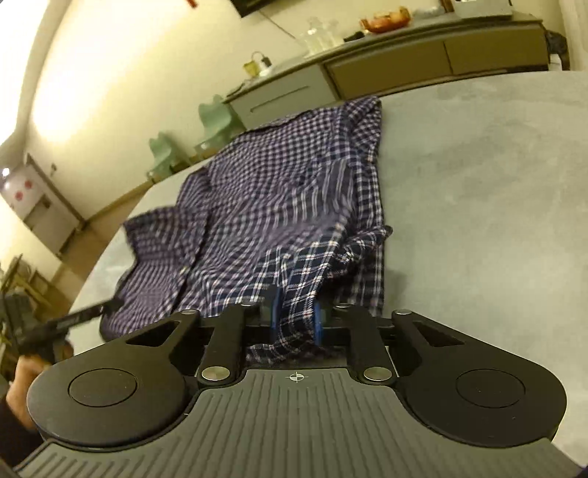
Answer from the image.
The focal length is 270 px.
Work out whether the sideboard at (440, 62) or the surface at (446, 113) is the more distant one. Looks like the sideboard at (440, 62).
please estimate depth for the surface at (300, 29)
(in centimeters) 122.5 cm from the camera.
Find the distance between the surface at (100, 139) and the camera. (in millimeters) Close to 2330 mm.
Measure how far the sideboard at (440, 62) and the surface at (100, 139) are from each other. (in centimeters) Somewhere around 321.6 cm.
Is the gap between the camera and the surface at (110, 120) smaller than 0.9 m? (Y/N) N
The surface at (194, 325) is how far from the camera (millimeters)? Somewhere near 79 mm.
